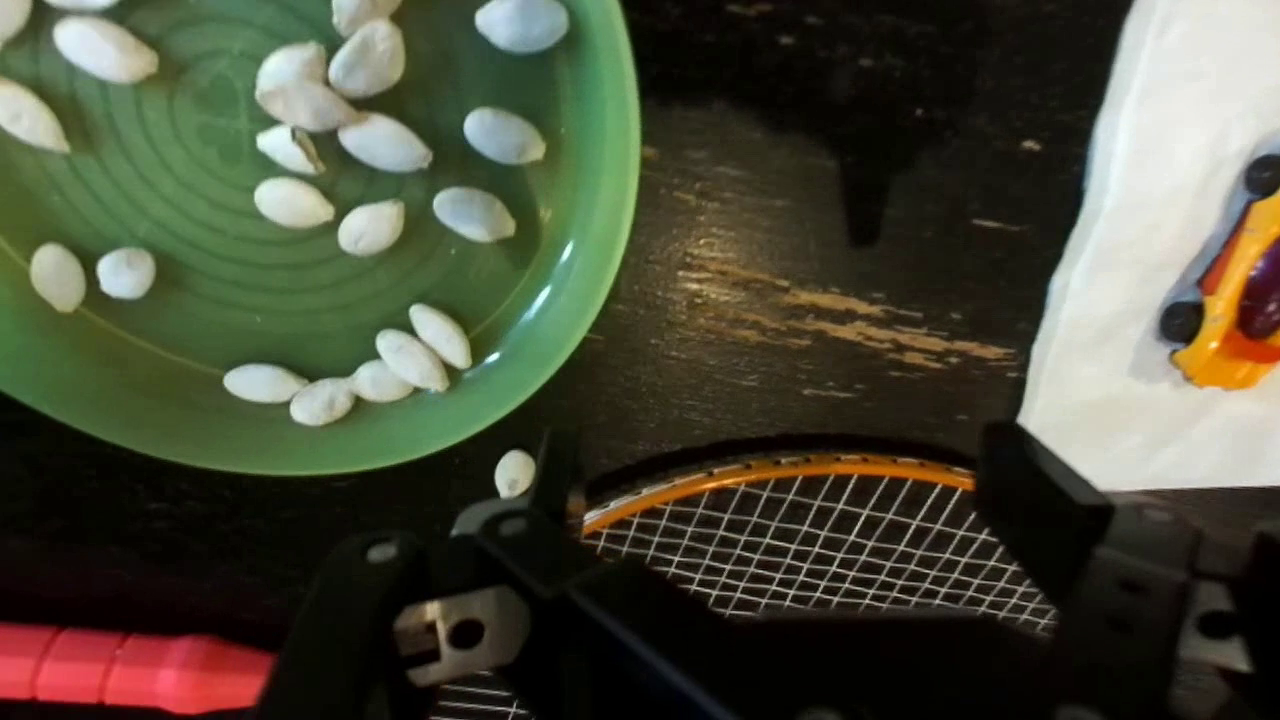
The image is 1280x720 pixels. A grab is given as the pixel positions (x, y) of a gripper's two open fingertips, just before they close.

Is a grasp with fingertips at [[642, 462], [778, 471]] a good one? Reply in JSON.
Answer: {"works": false, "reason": "finger_hits_object"}

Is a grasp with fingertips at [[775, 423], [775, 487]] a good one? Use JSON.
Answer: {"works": true}

